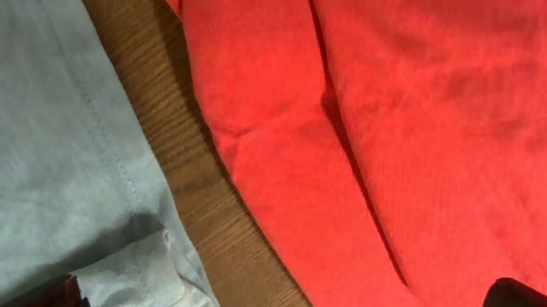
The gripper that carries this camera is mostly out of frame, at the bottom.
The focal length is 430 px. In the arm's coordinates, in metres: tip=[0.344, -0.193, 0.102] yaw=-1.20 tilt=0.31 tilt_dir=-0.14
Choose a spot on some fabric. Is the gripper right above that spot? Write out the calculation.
Fabric: at (15, 195)
Where the gripper would land: (249, 183)
Offset right in the picture: about -0.100 m
Offset up in the picture: about -0.004 m
Picture right, in the arm's axes = (cos(yaw), sin(yaw)) = (cos(-1.20), sin(-1.20)) = (0.362, -0.932)
Picture up, in the arm's axes = (-sin(yaw), cos(yaw)) = (0.932, 0.362)
Move = offset right * picture right + offset up * picture up = -0.100 * (0.362, -0.932) + (-0.004) * (0.932, 0.362) = (-0.040, 0.092) m
Goal = tip + move = (0.344, -0.193) + (-0.040, 0.092) = (0.304, -0.101) m
Length of the move = sqrt((-0.040)^2 + 0.092^2) = 0.100 m
Lined up (within 0.02 m)? 0.100 >= 0.02, so no
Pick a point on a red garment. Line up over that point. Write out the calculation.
Red garment: at (460, 43)
Where the gripper would land: (249, 183)
Offset right in the picture: about 0.099 m
Offset up in the picture: about 0.062 m
Picture right, in the arm's axes = (cos(yaw), sin(yaw)) = (cos(-1.20), sin(-1.20)) = (0.362, -0.932)
Picture up, in the arm's axes = (-sin(yaw), cos(yaw)) = (0.932, 0.362)
Move = offset right * picture right + offset up * picture up = 0.099 * (0.362, -0.932) + 0.062 * (0.932, 0.362) = (0.094, -0.070) m
Goal = tip + move = (0.344, -0.193) + (0.094, -0.070) = (0.438, -0.263) m
Length of the move = sqrt(0.094^2 + (-0.070)^2) = 0.117 m
Lined up before moving (within 0.02 m)? 0.117 >= 0.02, so no
